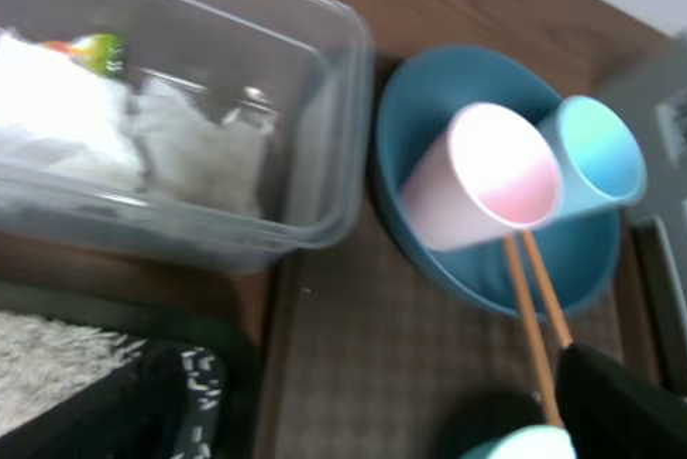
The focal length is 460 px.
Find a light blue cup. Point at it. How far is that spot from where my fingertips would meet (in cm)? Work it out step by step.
Where the fingertips would meet: pixel (364, 367), depth ≈ 9.5 cm
Light blue cup: pixel (586, 133), depth ≈ 32.7 cm
Ahead = object depth − fingertip depth = 32.7 − 9.5 = 23.2 cm
Right of the fingertips ≈ 15.6 cm
Down from the fingertips ≈ -8.5 cm
Distance = √(ahead² + right² + down²) = √(23.2² + 15.6² + (-8.5)²) = 29.2 cm
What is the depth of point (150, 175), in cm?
23.0
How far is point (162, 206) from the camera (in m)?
0.163
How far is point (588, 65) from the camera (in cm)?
50.6
